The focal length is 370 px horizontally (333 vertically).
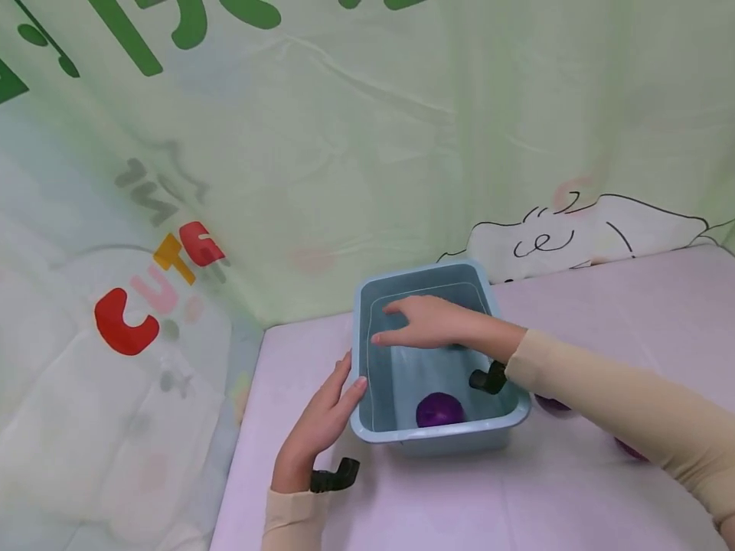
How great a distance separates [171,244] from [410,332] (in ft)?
1.51

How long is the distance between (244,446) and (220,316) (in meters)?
0.27

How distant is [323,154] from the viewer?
1.779 feet

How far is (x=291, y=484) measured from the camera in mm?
454

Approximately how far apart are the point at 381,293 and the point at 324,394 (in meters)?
0.22

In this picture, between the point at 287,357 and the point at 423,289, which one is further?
the point at 287,357

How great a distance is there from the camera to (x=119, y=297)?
53.3cm

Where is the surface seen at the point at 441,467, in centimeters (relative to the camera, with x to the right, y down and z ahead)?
(11.6, 32.9, 55.9)

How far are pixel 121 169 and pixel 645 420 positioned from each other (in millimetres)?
739

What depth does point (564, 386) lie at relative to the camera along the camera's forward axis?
359mm

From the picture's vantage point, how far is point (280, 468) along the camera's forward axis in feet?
1.52

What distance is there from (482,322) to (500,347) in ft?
0.12

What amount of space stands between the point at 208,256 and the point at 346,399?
426 mm

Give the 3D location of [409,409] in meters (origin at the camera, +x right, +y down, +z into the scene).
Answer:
(0.074, 0.257, 0.631)

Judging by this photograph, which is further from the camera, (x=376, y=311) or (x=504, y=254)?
(x=504, y=254)

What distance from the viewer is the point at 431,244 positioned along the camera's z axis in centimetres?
70.2

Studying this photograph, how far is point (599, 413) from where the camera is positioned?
348 mm

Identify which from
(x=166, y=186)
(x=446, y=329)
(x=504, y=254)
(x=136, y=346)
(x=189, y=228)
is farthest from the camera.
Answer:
(x=504, y=254)

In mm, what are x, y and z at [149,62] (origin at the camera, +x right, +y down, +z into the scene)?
(-250, -271, 438)

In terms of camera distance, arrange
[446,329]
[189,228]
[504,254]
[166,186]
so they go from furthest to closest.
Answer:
[504,254] → [189,228] → [166,186] → [446,329]

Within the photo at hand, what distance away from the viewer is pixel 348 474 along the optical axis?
0.49m

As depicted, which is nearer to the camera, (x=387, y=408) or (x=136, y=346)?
(x=136, y=346)

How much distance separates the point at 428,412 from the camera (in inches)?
22.06
